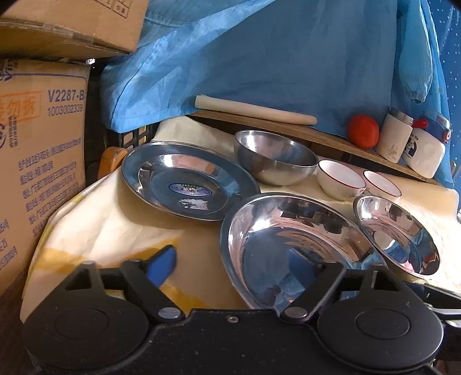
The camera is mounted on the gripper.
In this photo, the way the orange ball must go, left or right, to reach the flat steel plate at <187, 184> is left.
With the blue cloth at <259, 58> as the reference, the orange ball lies to the right in the picture.
The horizontal direction the orange ball must move in the image to reach the steel bowl at <274, 161> is left.
Which way the rolling pin moves to reach the orange ball, left or right in the image: right.
In this shot, the vertical image direction of the flat steel plate at <187, 184> with respect to the rolling pin is down.
